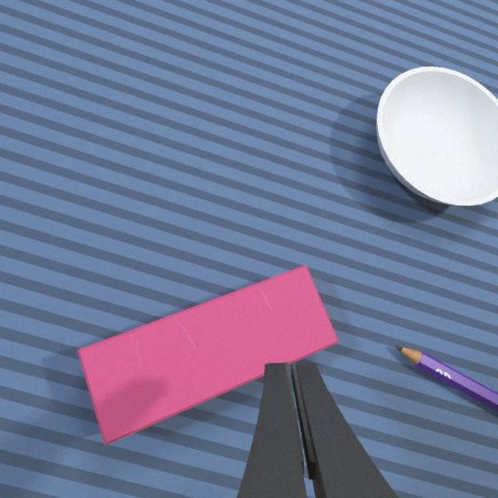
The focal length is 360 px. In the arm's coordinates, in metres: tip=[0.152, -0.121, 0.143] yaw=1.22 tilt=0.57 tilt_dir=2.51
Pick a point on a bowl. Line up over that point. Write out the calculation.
Bowl: at (440, 135)
Going straight down, the gripper lands at: (255, 360)
Error right in the image ≈ 0.129 m
Error up in the image ≈ 0.134 m
Image right, in the arm's axes = (cos(yaw), sin(yaw)) = (cos(1.22), sin(1.22)) = (0.344, 0.939)
Image up, in the arm's axes = (-sin(yaw), cos(yaw)) = (-0.939, 0.344)
Move = error right · image right + error up · image up = 0.129 · (0.344, 0.939) + 0.134 · (-0.939, 0.344) = (-0.081, 0.167) m
New position = tip + move = (0.152, -0.121) + (-0.081, 0.167) = (0.071, 0.046) m
Length of the move = √((-0.081)² + 0.167²) = 0.186 m
Already lined up (within 0.02 m)? 0.186 ≥ 0.02, so no
